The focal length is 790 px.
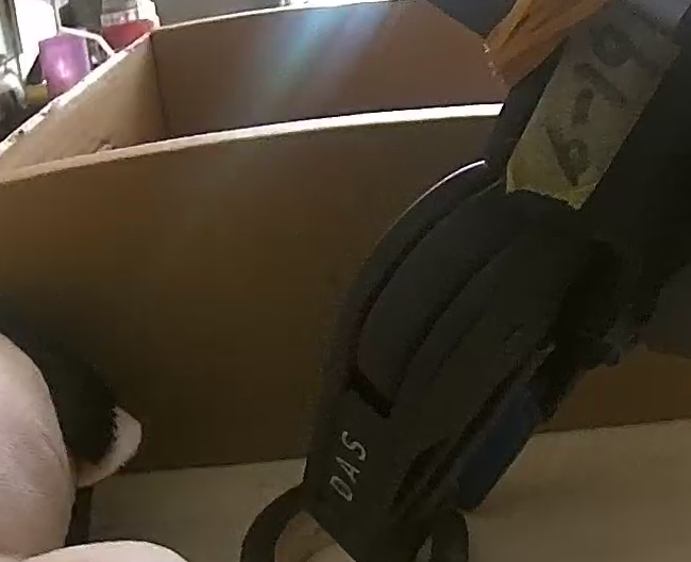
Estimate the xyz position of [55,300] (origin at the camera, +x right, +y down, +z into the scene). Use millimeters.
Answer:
(-80, 3, 210)

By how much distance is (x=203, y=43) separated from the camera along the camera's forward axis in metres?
0.413

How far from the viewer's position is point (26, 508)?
0.139 metres

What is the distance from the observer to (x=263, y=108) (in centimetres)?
42.8

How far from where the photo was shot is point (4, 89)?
2.955 ft

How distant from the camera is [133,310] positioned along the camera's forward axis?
0.694 feet

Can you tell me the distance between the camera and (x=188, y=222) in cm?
20.2

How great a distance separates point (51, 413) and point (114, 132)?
0.677 feet

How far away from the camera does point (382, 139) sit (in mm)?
193

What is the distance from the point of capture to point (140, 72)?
389 millimetres

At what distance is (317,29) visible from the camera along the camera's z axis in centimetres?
41.1

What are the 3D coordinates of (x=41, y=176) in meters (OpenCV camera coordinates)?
(-0.079, -0.030, 0.197)

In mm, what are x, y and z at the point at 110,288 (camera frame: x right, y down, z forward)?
(-64, 0, 209)
